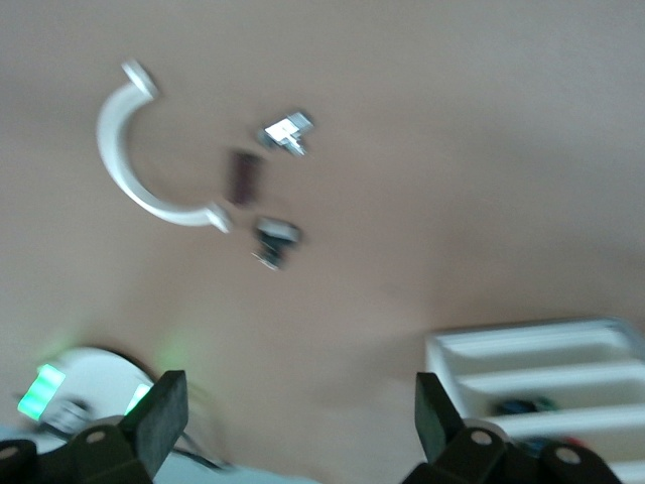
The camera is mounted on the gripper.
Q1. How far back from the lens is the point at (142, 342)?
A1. 61.4 cm

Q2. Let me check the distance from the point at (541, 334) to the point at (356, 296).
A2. 28.2 cm

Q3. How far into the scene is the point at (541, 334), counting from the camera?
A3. 57.5 cm

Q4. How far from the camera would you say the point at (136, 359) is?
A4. 63.3 cm

